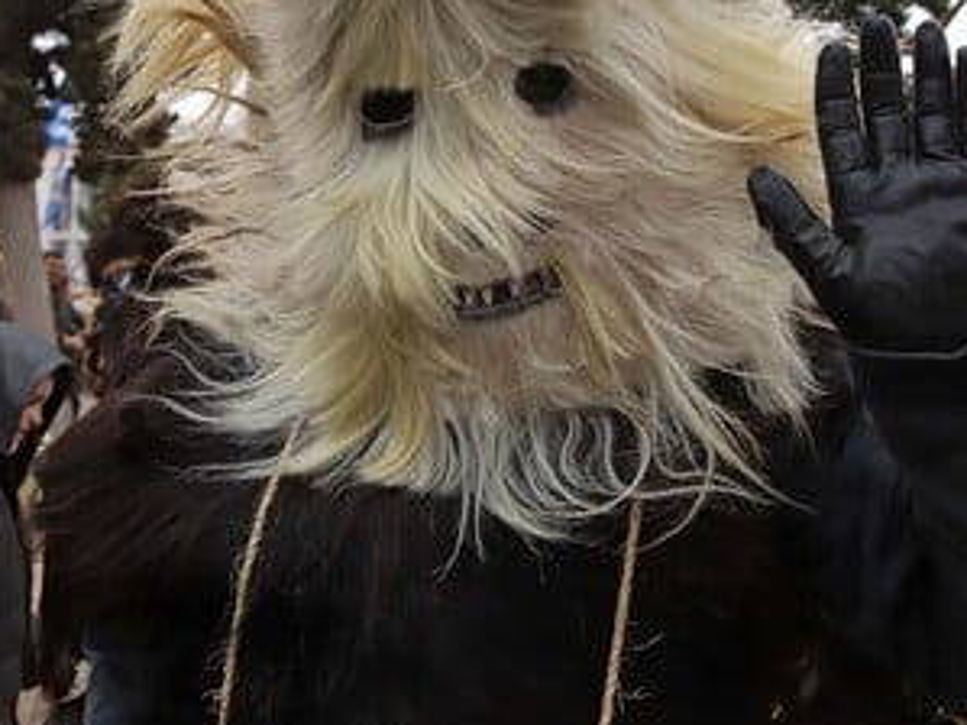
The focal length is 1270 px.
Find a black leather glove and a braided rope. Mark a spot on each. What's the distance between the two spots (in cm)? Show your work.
Black leather glove: at (903, 199), depth ~ 80.2 cm
Braided rope: at (612, 661), depth ~ 92.3 cm
Gap across the image ~ 37.8 cm
Depth gap = 92.3 - 80.2 = 12.1 cm
Straight-line distance = sqrt(gap across the image**2 + depth gap**2) = sqrt(37.8**2 + 12.1**2) = 39.7 cm
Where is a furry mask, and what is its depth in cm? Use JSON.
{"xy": [480, 153], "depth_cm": 96.0}
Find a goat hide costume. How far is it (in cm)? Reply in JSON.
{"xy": [564, 338], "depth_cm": 97.6}
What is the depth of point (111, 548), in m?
1.04
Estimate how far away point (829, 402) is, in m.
1.02
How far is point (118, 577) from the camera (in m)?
1.03
